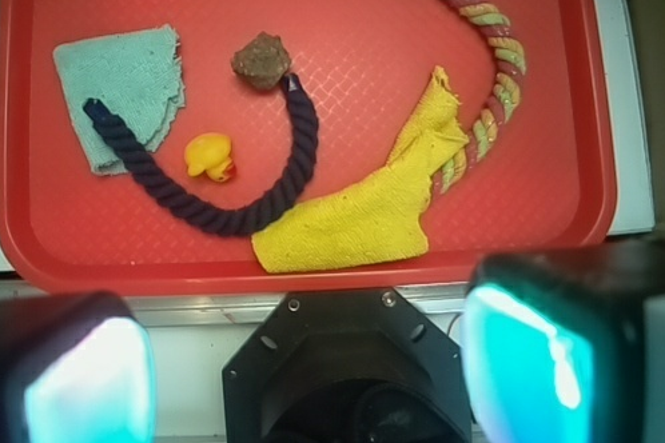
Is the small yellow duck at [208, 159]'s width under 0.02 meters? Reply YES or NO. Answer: NO
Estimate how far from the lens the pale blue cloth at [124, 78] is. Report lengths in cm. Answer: Its depth is about 29.5 centimeters.
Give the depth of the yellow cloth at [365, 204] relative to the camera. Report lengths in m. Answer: Around 0.276 meters.
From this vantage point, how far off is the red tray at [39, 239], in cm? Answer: Close to 29.2 centimeters.
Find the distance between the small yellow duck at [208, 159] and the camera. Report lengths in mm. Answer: Maybe 287 millimeters.
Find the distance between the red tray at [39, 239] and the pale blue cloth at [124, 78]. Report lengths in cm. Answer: It comes to 12.4 centimeters.
